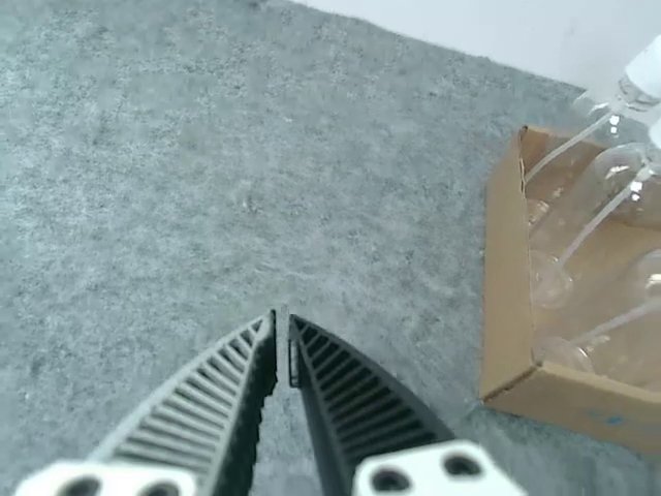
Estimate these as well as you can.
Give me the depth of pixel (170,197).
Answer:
About 13.4 in.
